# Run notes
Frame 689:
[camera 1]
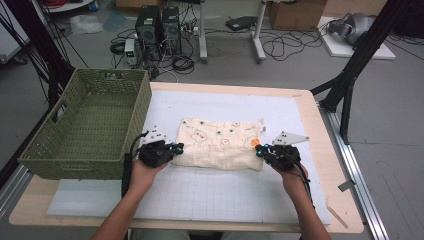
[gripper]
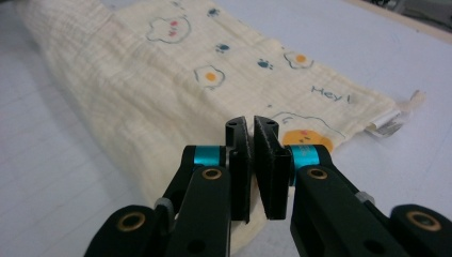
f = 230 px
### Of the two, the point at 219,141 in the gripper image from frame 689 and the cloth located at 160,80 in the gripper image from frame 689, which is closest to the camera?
the point at 219,141 in the gripper image from frame 689

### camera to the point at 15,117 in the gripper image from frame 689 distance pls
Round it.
approximately 18 cm

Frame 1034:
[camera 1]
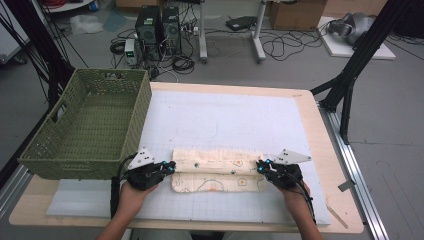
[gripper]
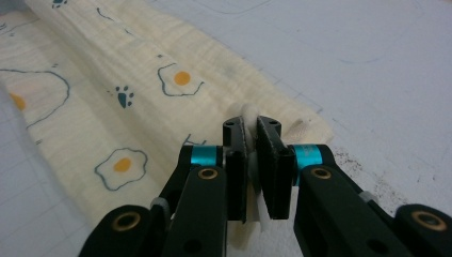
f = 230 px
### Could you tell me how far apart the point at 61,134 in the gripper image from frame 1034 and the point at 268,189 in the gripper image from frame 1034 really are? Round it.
approximately 14 cm

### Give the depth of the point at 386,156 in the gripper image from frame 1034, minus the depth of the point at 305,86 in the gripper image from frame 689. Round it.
-7 cm

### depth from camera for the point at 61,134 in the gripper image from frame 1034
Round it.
approximately 15 cm

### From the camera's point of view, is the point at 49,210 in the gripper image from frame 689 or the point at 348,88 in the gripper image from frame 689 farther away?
the point at 348,88 in the gripper image from frame 689

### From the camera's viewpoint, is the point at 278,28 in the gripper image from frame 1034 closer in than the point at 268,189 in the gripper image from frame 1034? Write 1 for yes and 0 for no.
0

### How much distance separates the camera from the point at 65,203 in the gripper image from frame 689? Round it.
approximately 14 cm

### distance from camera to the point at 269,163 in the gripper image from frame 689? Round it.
approximately 8 cm

